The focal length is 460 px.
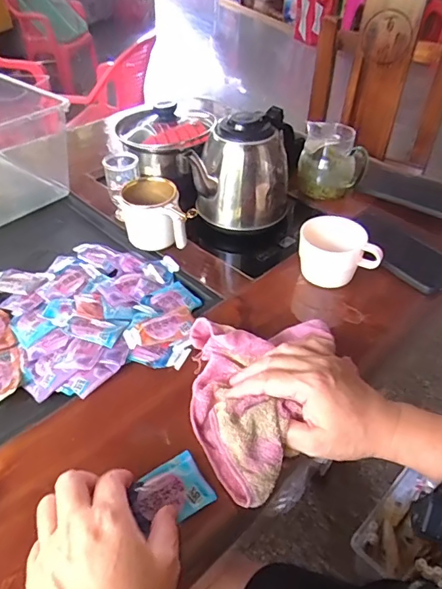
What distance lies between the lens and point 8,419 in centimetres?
44.2

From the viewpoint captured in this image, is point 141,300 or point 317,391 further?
point 141,300

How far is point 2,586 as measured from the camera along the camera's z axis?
1.083 feet

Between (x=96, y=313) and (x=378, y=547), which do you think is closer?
(x=96, y=313)

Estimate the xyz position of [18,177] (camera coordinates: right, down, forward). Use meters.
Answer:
(-0.349, -0.201, 0.789)

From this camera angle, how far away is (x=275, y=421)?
1.273 feet

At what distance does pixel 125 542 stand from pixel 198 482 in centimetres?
10.1

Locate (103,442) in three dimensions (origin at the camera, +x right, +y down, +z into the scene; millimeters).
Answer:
(-106, 134, 413)

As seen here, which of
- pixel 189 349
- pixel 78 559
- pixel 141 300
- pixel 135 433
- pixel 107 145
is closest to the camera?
pixel 78 559

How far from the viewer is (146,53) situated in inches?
67.48

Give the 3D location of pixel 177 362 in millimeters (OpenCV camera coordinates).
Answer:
(-45, 71, 481)

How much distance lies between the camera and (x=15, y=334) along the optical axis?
0.52 metres

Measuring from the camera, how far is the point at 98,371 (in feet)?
1.51

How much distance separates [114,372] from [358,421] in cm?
23.9

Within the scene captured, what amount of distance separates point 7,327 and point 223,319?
0.25 metres

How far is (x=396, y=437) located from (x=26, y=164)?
729 mm

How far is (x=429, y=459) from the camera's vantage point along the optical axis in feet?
1.23

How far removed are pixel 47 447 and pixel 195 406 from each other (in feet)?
0.45

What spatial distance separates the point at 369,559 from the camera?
880 mm

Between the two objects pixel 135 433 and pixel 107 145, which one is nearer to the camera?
pixel 135 433

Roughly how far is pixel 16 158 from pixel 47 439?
23.96 inches

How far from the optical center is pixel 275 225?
0.66 metres

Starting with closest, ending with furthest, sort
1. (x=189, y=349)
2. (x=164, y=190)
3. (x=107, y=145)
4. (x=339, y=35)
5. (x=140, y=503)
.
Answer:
(x=140, y=503) < (x=189, y=349) < (x=164, y=190) < (x=107, y=145) < (x=339, y=35)
